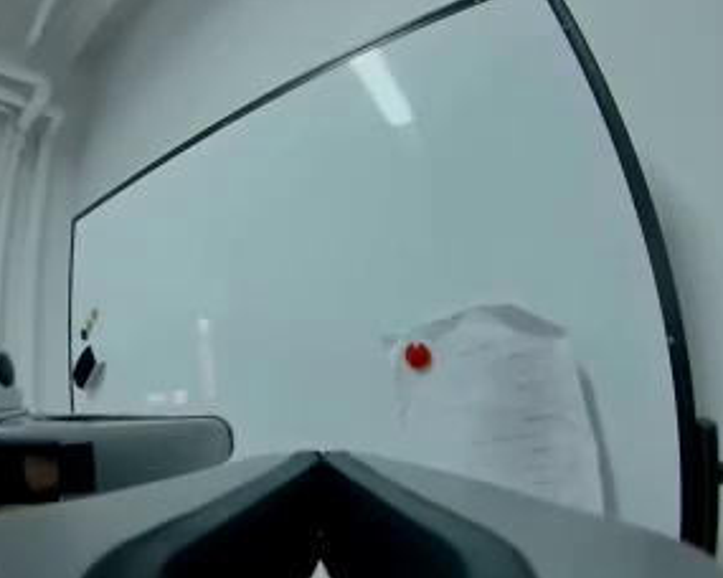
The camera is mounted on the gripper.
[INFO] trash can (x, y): Trash can not visible
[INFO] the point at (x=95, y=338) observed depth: 73.5 cm
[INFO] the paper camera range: 38.9 cm
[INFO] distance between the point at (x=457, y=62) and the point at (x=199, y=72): 125.8 cm
